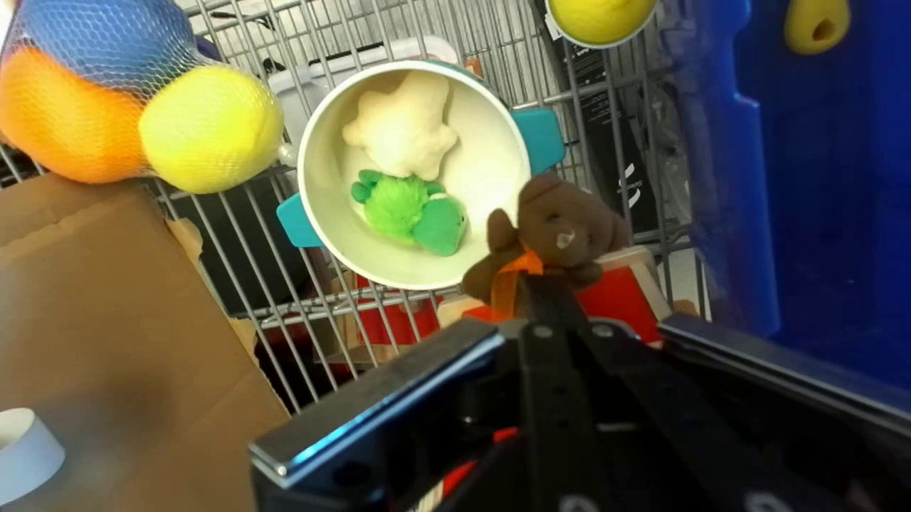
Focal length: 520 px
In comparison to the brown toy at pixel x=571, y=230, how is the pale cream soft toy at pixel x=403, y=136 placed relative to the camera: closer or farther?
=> Farther.
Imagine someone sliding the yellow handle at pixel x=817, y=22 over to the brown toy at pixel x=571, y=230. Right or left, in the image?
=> Left.
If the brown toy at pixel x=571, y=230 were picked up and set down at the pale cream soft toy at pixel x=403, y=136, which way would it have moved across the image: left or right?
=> Left.
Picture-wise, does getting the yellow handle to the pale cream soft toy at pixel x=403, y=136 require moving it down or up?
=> Down.
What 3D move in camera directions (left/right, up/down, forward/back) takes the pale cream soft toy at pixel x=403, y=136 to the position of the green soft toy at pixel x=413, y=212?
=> Right 5 millimeters; down 42 millimeters; forward 13 millimeters.
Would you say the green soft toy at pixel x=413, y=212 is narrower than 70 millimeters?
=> Yes.
